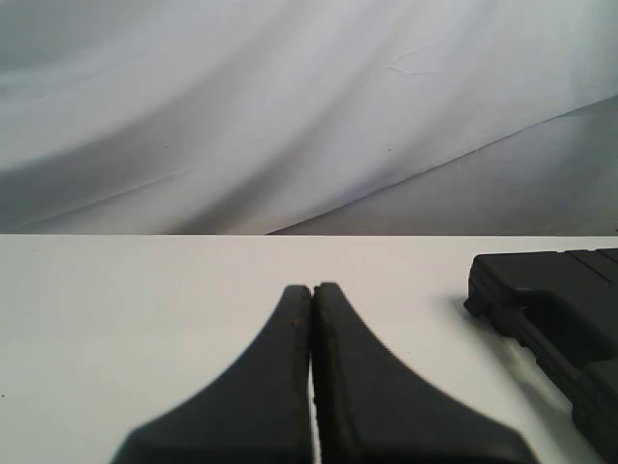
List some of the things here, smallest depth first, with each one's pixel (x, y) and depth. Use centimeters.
black plastic case: [563, 306]; 44.5 cm
white fabric sheet: [117, 116]; 89.2 cm

